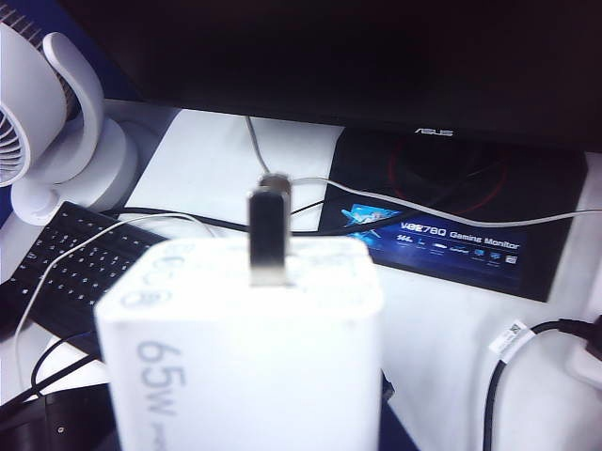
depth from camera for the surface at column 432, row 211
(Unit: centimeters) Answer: 45.0
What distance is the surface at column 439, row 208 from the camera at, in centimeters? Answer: 46.4
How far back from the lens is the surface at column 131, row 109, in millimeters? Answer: 756
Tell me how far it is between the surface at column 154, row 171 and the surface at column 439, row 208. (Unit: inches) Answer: 15.5
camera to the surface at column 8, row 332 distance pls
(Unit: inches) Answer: 21.4
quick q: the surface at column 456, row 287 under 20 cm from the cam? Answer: No.
